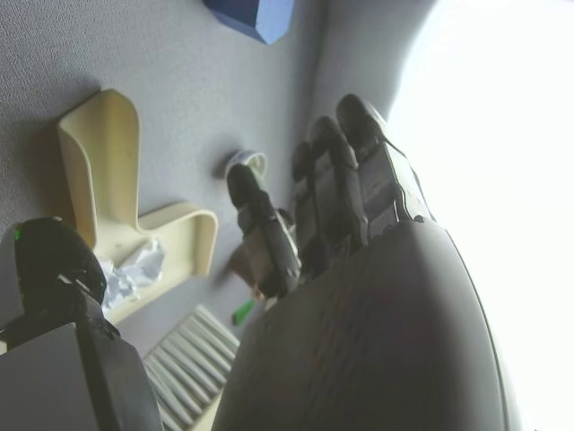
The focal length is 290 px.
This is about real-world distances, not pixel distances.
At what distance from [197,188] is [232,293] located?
0.227 meters

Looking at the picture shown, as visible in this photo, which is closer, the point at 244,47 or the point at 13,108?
the point at 13,108

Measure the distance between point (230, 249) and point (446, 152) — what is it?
0.807ft

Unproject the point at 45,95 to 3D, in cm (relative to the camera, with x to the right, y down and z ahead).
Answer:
(-10.7, -5.5, 11.8)

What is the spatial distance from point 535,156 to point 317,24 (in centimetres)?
21.0

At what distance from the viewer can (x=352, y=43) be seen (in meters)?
0.249

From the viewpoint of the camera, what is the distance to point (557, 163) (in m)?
0.235

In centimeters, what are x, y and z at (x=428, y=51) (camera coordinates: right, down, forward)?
(9.0, -13.2, 21.8)

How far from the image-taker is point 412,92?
0.809ft

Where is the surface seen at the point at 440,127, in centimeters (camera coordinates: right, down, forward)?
(11.8, -9.0, 26.0)

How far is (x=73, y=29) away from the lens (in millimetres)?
114

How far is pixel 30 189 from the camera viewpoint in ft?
0.436

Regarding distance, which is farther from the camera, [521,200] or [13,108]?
[521,200]

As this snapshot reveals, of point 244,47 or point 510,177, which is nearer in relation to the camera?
point 244,47

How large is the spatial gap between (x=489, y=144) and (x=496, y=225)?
0.316ft

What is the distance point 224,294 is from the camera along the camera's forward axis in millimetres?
399

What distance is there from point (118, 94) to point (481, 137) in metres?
0.262

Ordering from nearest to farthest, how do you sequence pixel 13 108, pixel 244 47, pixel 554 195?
pixel 13 108 < pixel 244 47 < pixel 554 195

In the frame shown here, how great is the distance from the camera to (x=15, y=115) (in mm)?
113

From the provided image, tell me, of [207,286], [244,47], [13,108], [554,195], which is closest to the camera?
[13,108]

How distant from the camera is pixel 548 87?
0.652ft

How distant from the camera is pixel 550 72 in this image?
0.192 meters
